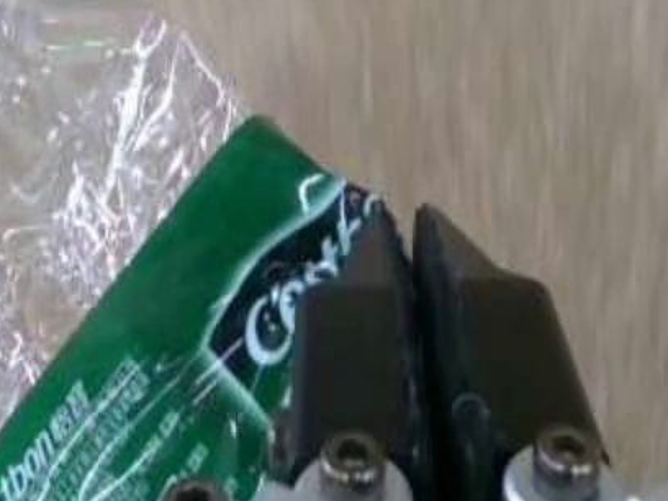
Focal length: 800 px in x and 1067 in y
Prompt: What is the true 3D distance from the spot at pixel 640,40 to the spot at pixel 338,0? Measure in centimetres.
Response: About 10.1 cm.

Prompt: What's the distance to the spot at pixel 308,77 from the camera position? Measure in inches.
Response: It's about 10.5 in away.

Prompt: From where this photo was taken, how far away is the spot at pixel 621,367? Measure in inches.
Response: 8.2 in or so.

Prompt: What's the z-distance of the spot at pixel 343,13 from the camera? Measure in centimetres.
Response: Somewhere near 27.5 cm.

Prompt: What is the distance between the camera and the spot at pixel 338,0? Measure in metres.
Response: It's about 0.278 m away.

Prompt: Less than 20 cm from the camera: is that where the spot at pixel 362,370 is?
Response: Yes

